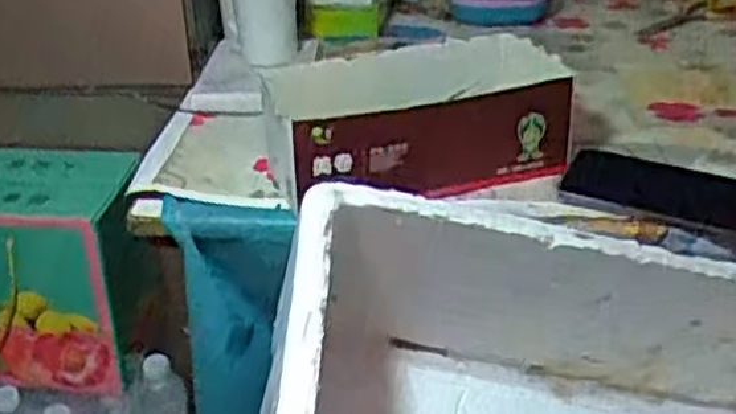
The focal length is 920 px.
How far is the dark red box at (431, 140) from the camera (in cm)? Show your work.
Edge pixels: (293, 172), (570, 127)
True size ≈ 23.8 cm
Size in pixels = √((570 - 293)² + (172 - 127)²) = 281 px
Depth = focal length × true size / size in pixels = 920 × 23.8 / 281 = 77.9 cm
